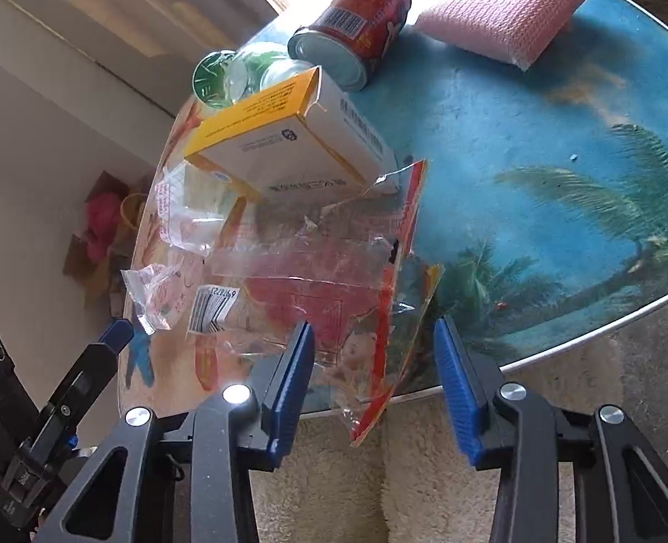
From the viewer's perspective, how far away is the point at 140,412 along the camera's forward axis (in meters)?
0.073

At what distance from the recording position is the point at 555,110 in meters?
0.134

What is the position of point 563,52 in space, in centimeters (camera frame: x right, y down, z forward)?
(13.0, -12.6, 13.6)

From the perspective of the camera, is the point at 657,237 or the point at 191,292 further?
the point at 191,292

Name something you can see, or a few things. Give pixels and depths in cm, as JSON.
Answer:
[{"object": "beach-print table", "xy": [572, 138], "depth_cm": 12.5}, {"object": "fluffy cream rug", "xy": [432, 491], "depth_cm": 13.6}, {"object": "red can", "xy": [365, 15], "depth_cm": 18.5}]

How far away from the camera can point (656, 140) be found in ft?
0.314

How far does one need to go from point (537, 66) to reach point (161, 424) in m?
0.234

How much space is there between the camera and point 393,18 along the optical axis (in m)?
0.198

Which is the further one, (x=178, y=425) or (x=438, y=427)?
(x=438, y=427)

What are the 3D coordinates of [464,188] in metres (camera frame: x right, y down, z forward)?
(0.063, -0.040, 0.156)

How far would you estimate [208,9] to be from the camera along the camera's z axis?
0.865m

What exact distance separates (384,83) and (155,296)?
26.9 centimetres

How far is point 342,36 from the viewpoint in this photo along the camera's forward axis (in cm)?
18.3

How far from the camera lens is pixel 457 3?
0.519 feet

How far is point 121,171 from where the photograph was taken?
3.757 feet

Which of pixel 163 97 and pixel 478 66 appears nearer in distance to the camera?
pixel 478 66

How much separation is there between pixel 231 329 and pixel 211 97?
0.271 meters

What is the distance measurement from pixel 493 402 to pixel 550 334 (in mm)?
58
